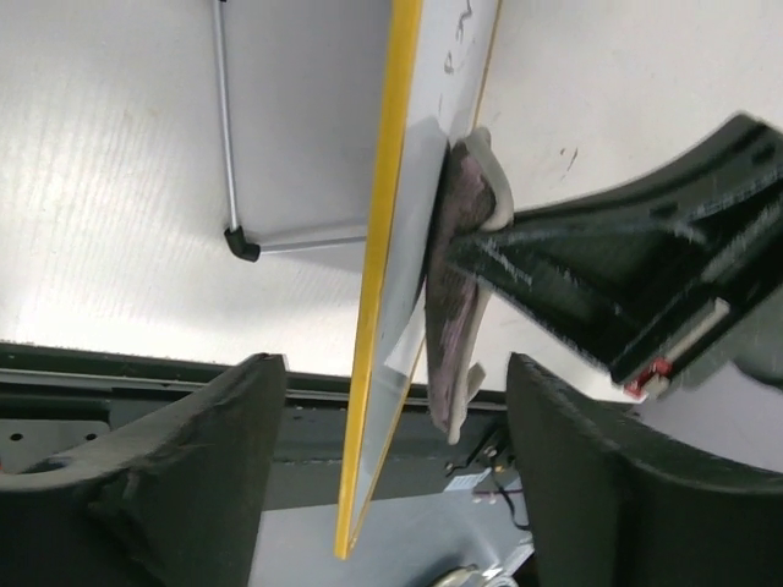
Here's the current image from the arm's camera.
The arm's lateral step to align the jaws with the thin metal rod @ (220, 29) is 8 centimetres to the left.
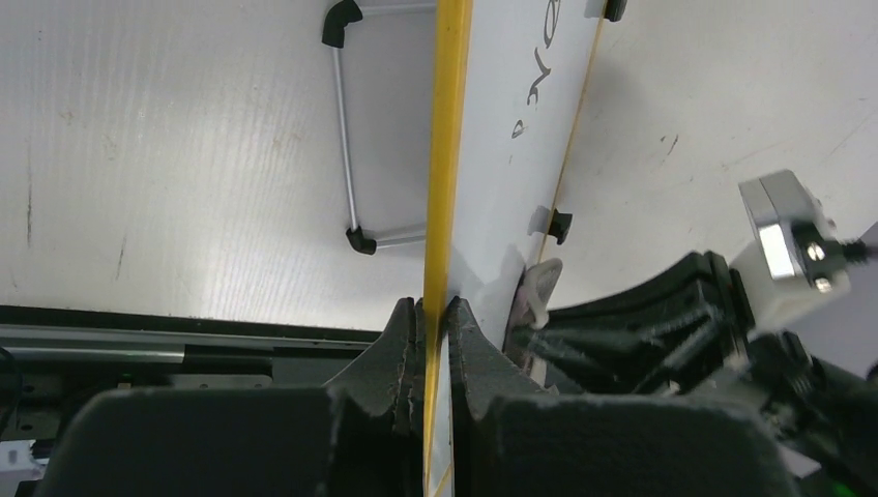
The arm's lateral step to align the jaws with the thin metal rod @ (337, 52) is 6 centimetres to the left.
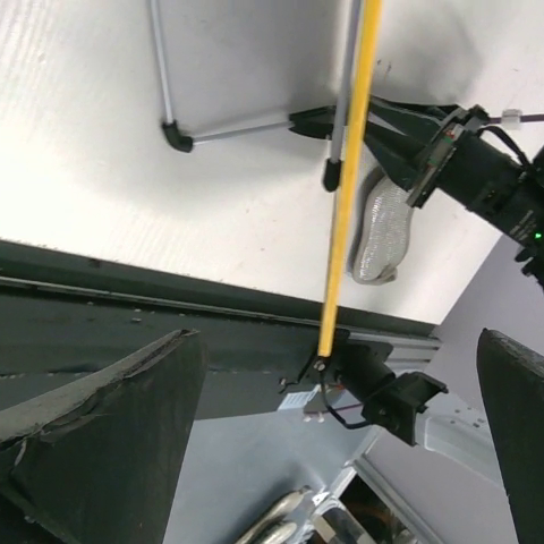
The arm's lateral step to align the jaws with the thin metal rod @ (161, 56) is 11 centimetres to the left.
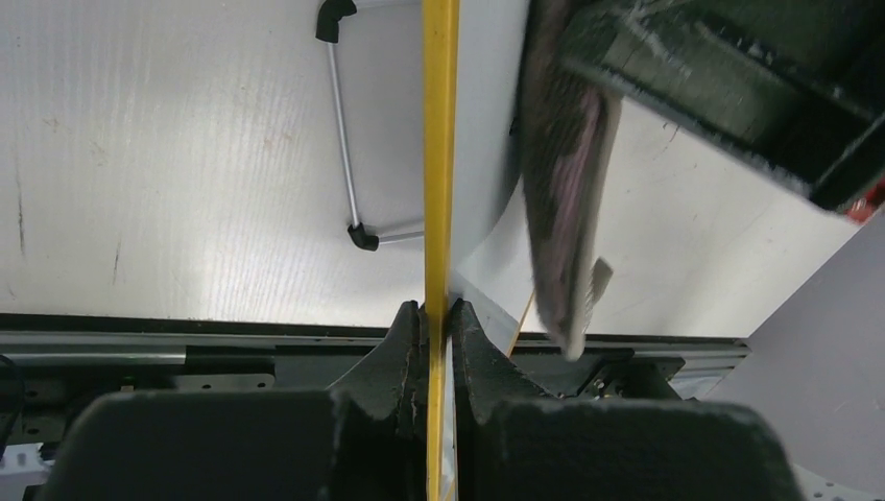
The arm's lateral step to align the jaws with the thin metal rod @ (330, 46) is 6 centimetres to the left.
